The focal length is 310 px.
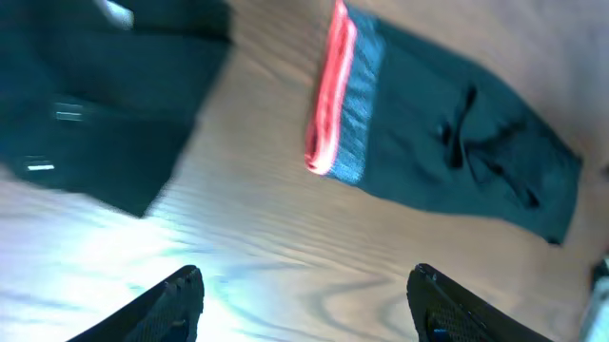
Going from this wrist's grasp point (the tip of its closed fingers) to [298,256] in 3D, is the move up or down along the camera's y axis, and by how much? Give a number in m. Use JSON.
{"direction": "down", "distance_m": 0.059}

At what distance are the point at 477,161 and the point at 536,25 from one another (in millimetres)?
237

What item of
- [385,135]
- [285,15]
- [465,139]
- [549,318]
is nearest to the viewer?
[285,15]

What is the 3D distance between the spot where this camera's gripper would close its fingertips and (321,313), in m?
0.290

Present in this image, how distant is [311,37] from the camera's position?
1.065ft

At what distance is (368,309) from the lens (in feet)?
1.240

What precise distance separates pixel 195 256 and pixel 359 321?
0.212 metres

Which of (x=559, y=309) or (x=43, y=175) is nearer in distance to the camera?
(x=43, y=175)

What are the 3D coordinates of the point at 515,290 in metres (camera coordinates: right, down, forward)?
(0.323, 0.184, 0.474)

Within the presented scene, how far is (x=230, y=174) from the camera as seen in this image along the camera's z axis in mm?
306

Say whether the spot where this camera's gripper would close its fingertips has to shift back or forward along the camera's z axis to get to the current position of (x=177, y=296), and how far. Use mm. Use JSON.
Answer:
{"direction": "back", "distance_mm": 18}

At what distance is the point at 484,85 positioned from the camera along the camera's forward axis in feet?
1.366

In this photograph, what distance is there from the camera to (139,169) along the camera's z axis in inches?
9.14

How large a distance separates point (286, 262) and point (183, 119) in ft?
0.600

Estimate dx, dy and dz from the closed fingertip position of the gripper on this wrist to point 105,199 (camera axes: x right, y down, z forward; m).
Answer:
(-0.150, -0.012, 0.134)

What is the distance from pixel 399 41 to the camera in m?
0.363

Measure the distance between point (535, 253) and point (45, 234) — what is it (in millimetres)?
629

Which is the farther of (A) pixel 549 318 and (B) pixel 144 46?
(A) pixel 549 318

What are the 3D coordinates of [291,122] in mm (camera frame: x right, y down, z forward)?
(-16, -52, 324)

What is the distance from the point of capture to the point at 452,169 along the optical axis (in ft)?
1.261

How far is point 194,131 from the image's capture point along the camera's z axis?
29.0 centimetres

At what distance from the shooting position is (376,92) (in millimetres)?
333

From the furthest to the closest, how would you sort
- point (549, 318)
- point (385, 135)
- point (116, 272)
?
1. point (549, 318)
2. point (385, 135)
3. point (116, 272)

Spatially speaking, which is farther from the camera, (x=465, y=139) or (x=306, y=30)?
(x=465, y=139)

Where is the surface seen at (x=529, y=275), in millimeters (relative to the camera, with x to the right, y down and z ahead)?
(352, 164, 484)

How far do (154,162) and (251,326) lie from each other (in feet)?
0.660

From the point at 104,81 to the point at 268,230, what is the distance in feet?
0.641
